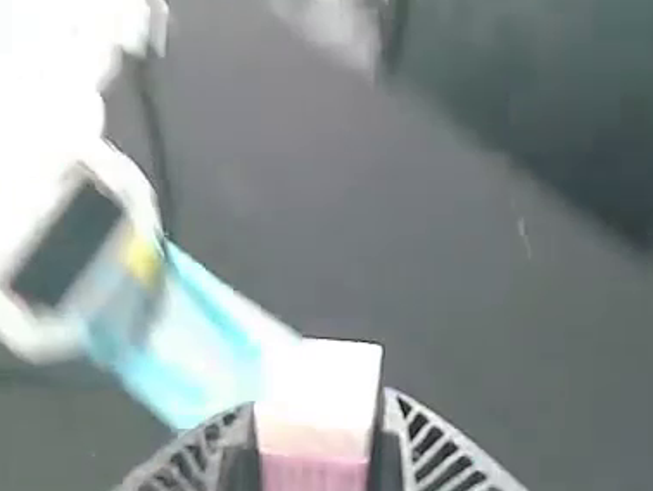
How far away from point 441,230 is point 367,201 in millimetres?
52

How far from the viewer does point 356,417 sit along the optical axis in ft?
0.396

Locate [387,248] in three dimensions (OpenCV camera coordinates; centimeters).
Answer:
(3.7, 0.2, 47.4)

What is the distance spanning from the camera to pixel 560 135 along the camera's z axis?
0.789 m

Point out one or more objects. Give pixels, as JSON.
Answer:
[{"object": "pouch", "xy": [190, 332]}]

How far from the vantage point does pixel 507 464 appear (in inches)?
14.64

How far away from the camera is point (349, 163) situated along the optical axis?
1.745 feet

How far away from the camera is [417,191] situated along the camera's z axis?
51.8cm

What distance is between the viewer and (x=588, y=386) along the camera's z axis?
412mm

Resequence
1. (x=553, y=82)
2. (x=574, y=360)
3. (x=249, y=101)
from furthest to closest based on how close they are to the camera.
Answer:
(x=553, y=82) → (x=249, y=101) → (x=574, y=360)

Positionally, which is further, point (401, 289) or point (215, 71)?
point (215, 71)

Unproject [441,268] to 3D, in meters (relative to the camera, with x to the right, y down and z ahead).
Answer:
(0.069, 0.014, 0.466)

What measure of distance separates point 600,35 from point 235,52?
0.334m

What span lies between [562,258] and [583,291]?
0.028m

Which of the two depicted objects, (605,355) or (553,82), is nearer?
(605,355)

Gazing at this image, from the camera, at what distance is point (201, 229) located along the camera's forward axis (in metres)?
0.471

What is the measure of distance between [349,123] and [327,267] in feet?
0.485

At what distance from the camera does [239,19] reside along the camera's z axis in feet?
2.148
